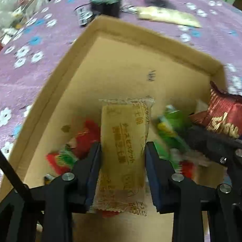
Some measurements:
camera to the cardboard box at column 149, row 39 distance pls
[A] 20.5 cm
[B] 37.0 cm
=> A
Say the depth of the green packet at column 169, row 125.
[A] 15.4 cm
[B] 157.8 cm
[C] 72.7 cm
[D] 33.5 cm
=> A
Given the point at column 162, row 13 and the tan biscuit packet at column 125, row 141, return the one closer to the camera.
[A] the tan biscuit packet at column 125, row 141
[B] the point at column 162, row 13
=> A
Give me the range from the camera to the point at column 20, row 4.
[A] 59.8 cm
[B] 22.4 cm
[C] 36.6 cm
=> A
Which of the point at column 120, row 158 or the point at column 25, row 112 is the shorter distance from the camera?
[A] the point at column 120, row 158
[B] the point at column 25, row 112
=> A
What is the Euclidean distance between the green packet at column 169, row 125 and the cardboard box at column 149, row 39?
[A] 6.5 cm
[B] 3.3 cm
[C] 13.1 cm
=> C
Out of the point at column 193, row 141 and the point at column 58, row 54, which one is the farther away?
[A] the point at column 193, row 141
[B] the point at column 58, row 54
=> B
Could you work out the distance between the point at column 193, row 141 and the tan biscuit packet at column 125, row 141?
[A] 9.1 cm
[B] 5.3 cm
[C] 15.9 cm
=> B
